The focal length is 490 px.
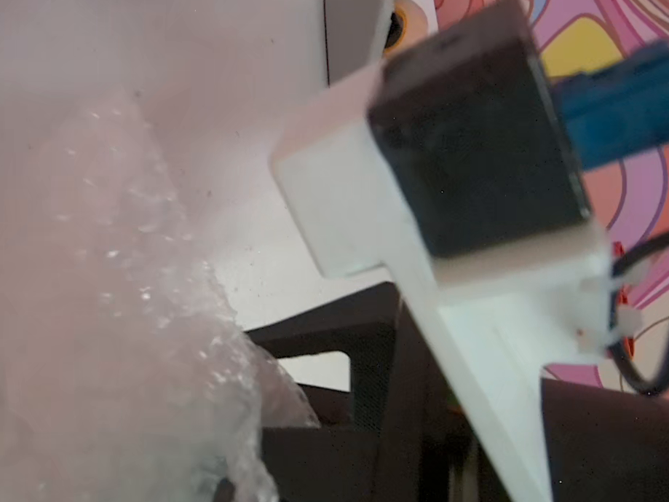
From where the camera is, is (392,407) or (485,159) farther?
(392,407)

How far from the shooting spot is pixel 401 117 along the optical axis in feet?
0.254

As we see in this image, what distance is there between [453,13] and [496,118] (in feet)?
2.132

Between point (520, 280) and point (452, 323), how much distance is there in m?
0.015

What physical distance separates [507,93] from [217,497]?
0.077 meters

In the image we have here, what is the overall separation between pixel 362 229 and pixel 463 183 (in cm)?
1.8

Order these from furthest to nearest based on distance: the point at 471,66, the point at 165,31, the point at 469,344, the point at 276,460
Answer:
the point at 165,31, the point at 276,460, the point at 469,344, the point at 471,66

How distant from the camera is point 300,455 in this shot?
0.127 meters

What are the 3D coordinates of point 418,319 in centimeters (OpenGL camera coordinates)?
(1.4, -1.1, -9.4)

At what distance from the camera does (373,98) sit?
0.265 ft

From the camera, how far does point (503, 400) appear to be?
4.13 inches

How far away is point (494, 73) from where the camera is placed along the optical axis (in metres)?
0.074

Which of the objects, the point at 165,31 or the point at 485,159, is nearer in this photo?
the point at 485,159

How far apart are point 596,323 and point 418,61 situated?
0.202 feet

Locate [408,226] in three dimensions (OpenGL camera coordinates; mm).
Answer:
(12, 4, -87)

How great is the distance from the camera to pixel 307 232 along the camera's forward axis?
9.0 cm

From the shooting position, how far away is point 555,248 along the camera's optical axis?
84mm

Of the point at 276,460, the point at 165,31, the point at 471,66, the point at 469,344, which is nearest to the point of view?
the point at 471,66

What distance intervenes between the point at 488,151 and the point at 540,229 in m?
0.015

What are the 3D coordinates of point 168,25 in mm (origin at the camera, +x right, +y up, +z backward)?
(-85, 108, -235)

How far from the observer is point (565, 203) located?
8.3 centimetres

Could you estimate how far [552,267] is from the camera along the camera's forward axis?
83 mm

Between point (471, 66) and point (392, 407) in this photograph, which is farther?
point (392, 407)
